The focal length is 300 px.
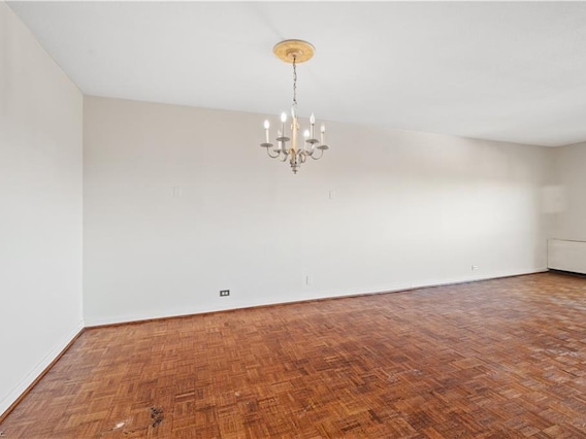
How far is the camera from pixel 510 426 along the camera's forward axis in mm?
1719

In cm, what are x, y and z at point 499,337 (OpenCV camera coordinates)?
(211, 120, 296)

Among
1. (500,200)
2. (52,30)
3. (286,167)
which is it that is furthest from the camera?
(500,200)

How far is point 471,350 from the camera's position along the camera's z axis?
8.78 ft

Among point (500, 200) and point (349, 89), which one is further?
point (500, 200)

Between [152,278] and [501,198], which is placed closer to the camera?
[152,278]

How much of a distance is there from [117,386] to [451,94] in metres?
4.26

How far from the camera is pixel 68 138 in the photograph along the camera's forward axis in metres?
2.97

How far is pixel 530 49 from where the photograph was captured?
93.4 inches

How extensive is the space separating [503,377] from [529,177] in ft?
17.3

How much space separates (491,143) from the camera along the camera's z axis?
5527mm

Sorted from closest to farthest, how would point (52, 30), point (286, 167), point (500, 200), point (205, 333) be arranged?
point (52, 30)
point (205, 333)
point (286, 167)
point (500, 200)

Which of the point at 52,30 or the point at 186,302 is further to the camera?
the point at 186,302

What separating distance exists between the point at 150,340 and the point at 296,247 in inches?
82.1

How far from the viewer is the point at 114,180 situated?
3.46 metres

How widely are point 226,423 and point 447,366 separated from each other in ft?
5.87

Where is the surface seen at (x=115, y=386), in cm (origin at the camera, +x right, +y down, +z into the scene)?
(-132, 124, 222)

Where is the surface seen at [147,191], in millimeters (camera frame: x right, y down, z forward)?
(-1745, -340, 3574)

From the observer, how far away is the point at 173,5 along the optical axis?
75.4 inches

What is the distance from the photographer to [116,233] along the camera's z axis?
3.47m

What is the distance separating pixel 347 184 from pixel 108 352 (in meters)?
3.53

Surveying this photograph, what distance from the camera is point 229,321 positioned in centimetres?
354

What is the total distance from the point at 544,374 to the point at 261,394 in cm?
219
